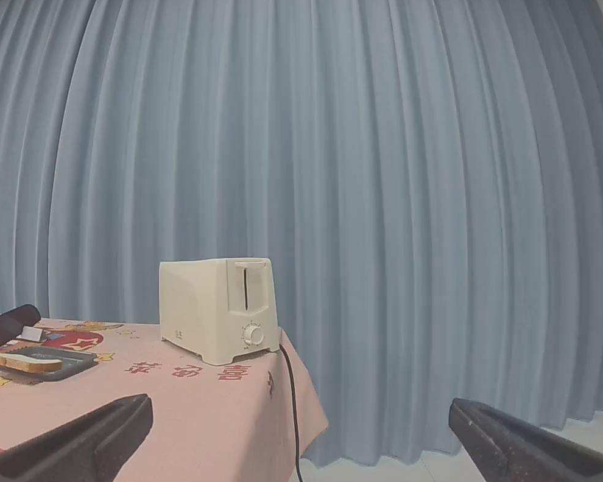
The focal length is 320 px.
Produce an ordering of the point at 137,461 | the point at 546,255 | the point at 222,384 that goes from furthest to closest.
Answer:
the point at 546,255 → the point at 222,384 → the point at 137,461

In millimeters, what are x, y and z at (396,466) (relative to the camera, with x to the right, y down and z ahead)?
(413, 980, 1157)

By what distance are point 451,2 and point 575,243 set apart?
1.297 meters

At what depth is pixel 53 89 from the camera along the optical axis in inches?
49.38

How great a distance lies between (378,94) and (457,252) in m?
0.727

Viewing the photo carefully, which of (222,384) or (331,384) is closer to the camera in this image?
(222,384)

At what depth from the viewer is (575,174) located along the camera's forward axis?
1.237 meters

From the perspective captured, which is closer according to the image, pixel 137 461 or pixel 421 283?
pixel 137 461

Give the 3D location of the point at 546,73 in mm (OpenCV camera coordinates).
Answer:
(1232, -850, 1231)

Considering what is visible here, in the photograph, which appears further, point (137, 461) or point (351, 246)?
point (351, 246)

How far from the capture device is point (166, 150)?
1.237m

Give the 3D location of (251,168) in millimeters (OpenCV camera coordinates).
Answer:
(-200, -295, 1255)

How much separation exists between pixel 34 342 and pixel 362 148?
1.195m

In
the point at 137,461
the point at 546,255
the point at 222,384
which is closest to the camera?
the point at 137,461

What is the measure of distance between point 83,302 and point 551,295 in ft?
6.881

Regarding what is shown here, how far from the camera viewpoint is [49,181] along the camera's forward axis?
1.223 metres

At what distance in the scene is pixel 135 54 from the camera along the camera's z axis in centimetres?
127.9

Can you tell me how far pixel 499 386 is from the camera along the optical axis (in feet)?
3.738

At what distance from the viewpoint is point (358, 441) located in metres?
1.198

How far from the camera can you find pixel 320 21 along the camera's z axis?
1242mm

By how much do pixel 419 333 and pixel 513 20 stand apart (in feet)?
5.474

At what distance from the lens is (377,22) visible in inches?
48.46

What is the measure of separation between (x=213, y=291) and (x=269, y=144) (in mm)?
894
